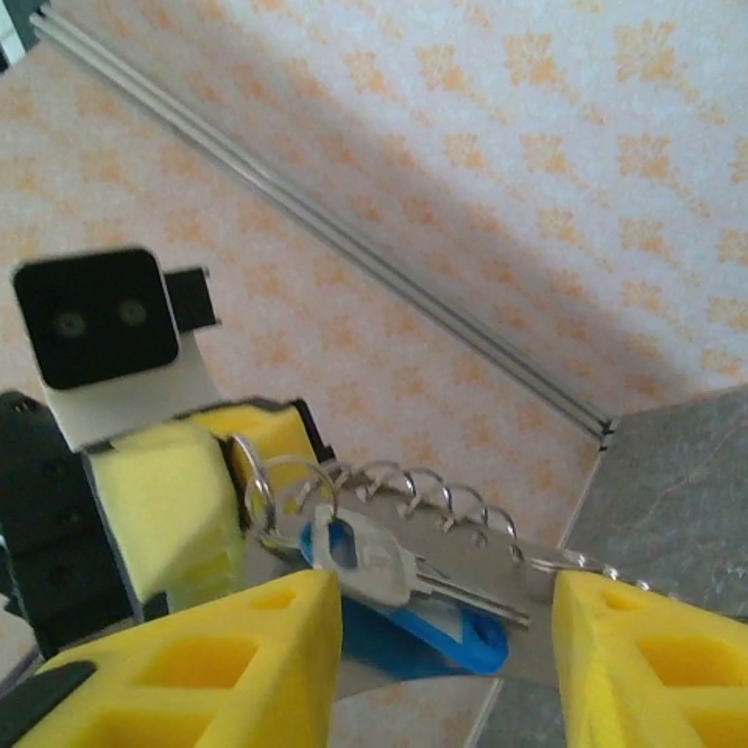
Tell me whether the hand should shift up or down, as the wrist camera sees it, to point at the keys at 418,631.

down

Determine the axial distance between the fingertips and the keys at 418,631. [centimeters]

2.2 cm

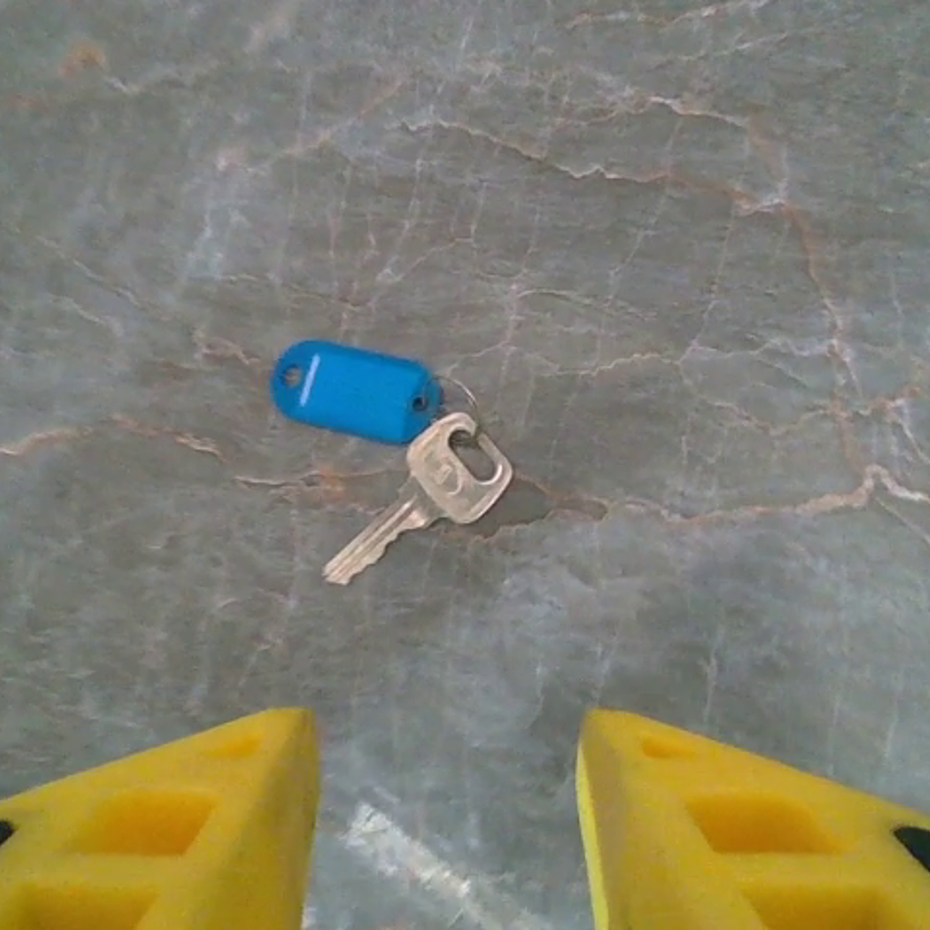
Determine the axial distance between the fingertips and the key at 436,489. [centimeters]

9.0 cm

